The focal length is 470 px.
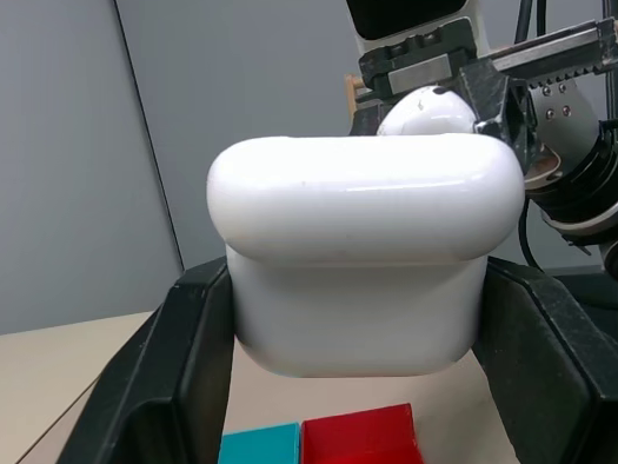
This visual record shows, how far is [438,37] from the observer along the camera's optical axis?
151mm

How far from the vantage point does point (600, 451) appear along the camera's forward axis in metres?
0.061

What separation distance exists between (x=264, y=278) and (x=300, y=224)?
0.017m

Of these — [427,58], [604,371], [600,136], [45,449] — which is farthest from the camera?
[45,449]

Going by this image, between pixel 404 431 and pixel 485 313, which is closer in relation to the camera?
pixel 485 313

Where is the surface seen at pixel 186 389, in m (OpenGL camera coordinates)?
(-0.016, -0.021, -0.061)

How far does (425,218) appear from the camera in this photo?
0.228 ft

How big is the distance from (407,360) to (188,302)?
4.3cm

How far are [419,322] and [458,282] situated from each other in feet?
0.034

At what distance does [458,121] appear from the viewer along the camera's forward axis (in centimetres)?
10.0

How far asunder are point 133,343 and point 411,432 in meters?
0.269

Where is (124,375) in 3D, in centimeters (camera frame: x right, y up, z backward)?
(-2.6, -2.0, -6.3)

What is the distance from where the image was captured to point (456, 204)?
2.70 inches

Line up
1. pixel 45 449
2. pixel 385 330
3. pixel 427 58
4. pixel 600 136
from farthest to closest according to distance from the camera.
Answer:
pixel 45 449 > pixel 600 136 > pixel 427 58 > pixel 385 330

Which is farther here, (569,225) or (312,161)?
(569,225)

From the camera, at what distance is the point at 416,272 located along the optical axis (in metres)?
0.081

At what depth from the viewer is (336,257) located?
75mm

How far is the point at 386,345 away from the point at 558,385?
3.2 centimetres

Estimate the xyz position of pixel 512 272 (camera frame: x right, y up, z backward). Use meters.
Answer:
(0.036, -0.007, -0.082)

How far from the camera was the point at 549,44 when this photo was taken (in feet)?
0.539

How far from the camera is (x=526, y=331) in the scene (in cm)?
7.2

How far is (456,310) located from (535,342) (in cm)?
1.7

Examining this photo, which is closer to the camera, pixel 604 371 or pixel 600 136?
pixel 604 371
